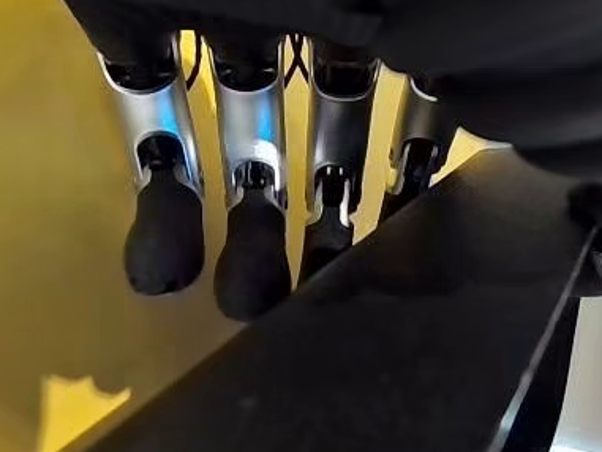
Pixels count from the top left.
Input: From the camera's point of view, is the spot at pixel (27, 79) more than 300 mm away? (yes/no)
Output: no
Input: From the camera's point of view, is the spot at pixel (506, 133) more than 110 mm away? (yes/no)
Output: no
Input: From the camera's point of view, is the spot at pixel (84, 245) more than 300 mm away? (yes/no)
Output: no
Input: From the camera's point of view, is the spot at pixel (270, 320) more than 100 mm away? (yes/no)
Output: no
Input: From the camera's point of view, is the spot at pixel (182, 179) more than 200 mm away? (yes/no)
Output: no
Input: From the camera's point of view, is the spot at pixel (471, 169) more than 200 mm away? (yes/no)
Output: no
